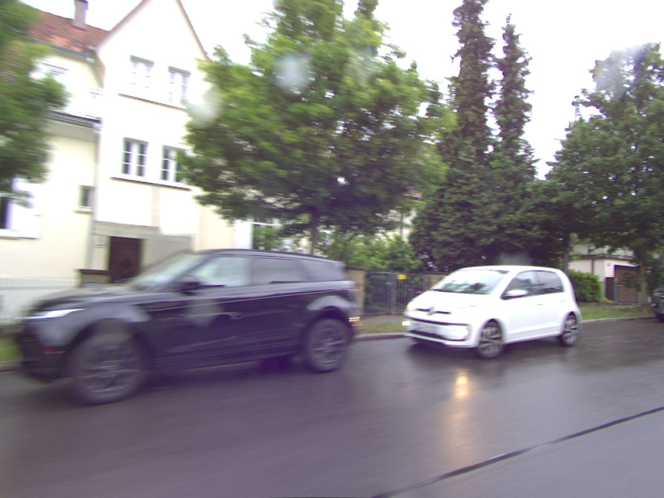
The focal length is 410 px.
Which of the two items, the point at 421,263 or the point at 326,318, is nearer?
the point at 326,318

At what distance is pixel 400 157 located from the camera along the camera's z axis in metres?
8.28

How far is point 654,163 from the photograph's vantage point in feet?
40.2

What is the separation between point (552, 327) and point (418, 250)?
9980mm

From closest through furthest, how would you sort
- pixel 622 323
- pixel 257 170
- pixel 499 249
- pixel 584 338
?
1. pixel 257 170
2. pixel 584 338
3. pixel 622 323
4. pixel 499 249

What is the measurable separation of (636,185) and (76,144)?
18184mm

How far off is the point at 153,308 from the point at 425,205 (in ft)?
44.7

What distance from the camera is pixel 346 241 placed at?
14697 millimetres

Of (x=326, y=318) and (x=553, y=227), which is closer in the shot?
(x=326, y=318)

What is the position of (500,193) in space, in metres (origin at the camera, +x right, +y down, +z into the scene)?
(6.27, -2.00, 15.42)

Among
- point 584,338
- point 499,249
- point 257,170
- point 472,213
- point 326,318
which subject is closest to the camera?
point 326,318

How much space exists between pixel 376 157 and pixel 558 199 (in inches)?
331

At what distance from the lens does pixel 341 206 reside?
400 inches

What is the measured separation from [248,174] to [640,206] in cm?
1186

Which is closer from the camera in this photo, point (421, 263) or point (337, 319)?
point (337, 319)

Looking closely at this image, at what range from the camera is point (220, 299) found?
4937 millimetres

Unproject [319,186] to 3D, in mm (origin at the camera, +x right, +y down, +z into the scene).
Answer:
(-248, -1148, 7818)

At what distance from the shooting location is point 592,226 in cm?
1484

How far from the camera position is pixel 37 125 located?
6.79m

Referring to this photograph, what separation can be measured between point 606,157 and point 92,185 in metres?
15.2

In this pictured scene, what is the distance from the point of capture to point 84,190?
44.3 feet

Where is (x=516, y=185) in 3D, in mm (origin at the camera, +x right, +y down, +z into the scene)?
(6860, -2275, 15469)

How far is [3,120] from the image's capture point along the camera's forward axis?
20.0 feet
